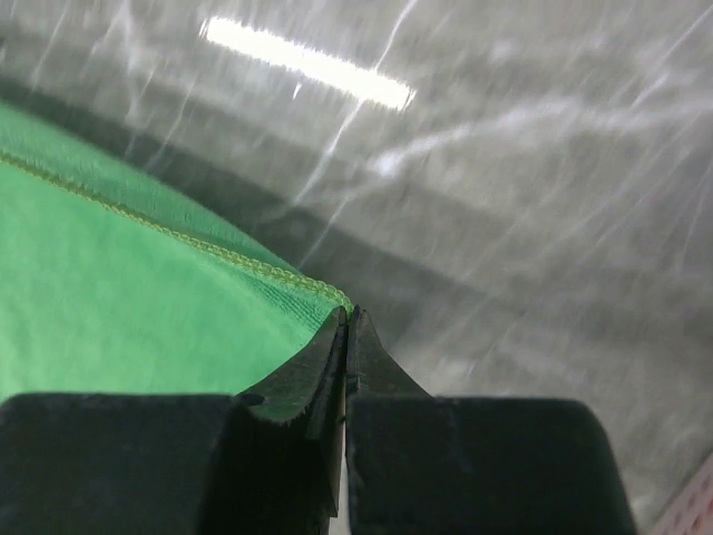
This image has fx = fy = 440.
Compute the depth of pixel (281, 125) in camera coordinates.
21.0 centimeters
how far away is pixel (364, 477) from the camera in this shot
3.0 centimeters
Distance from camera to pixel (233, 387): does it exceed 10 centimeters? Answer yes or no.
yes
